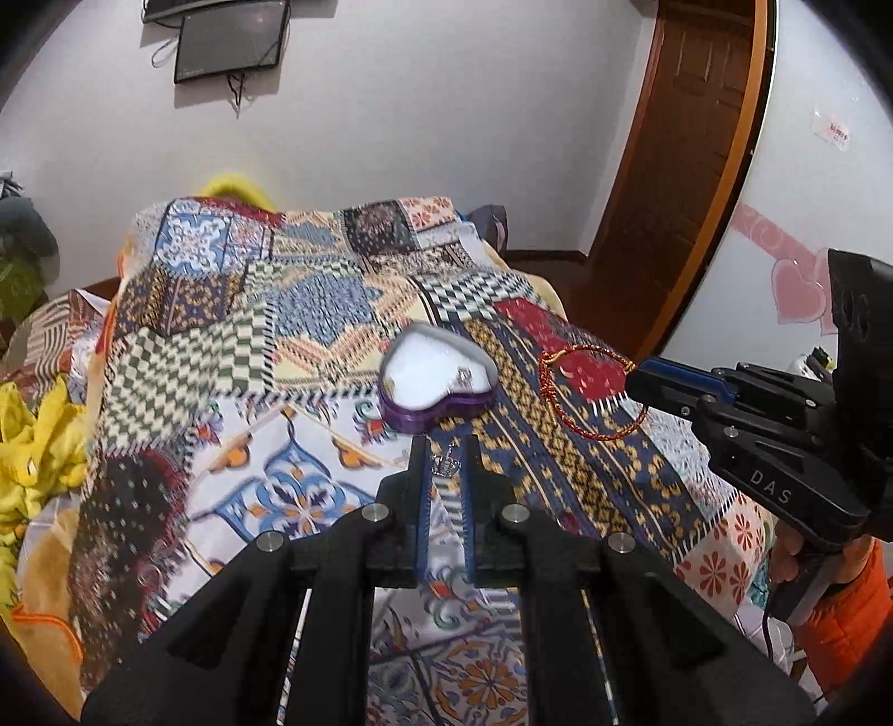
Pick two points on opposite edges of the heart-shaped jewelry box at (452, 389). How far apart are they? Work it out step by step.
Real size: about 9.8 cm
Edge pixels: (380, 367), (492, 402)
Size in pixels = sqrt((492 - 380)^2 + (402 - 367)^2) = 117 px
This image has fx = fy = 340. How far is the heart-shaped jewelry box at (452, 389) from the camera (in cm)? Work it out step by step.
Distance = focal length * real size / size in pixels = 340 * 9.8 / 117 = 28.5 cm
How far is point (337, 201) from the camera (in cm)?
128.9
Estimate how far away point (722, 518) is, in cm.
21.0
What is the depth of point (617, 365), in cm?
36.1
